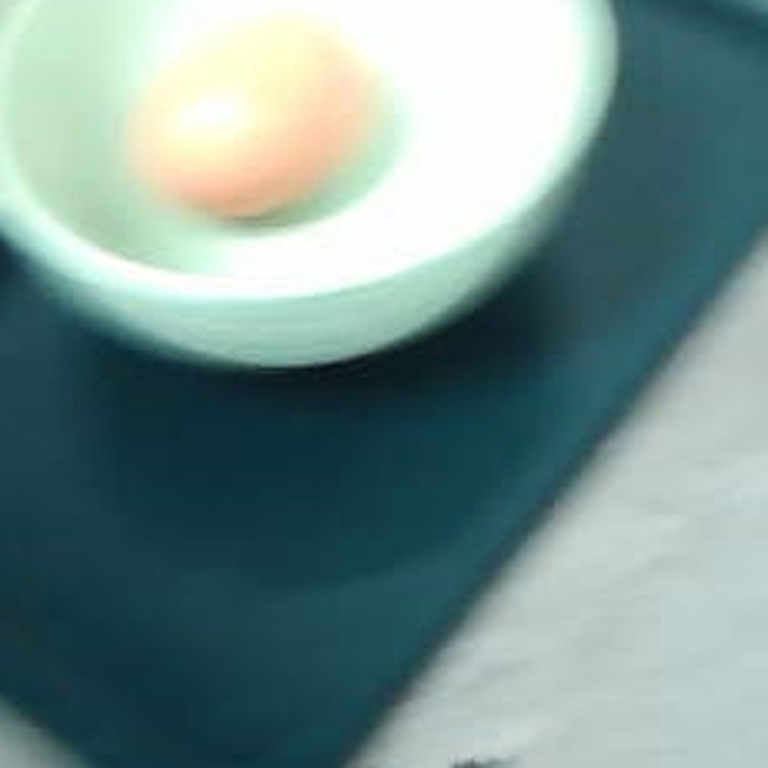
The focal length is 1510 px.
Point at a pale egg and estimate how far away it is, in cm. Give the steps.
Pixel: (255, 111)
Edge pixels: (175, 194), (336, 34)
Size in the image = √((336 − 175)² + (194 − 34)²) = 227 px
Physical size ≈ 5.3 cm
Depth = focal length × physical size ÷ size in the image = 1510 × 5.3 ÷ 227 = 35.3 cm
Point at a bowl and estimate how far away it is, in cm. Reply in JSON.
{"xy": [479, 18], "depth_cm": 35.1}
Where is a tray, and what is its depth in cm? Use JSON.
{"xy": [198, 562], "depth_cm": 32.0}
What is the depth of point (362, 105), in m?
0.354
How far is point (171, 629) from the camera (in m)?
0.311
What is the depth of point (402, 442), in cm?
33.6
